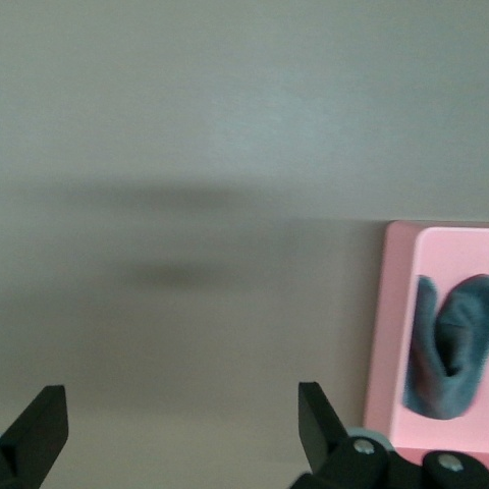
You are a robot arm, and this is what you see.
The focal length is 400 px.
Should the hand be moved left or right to match up with the grey cloth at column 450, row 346? Tell me briefly. -> Right, that's it.
What forward advance puts the fingertips level with the grey cloth? (in cm) Answer in a sentence. -> The grey cloth is 28.4 cm ahead.
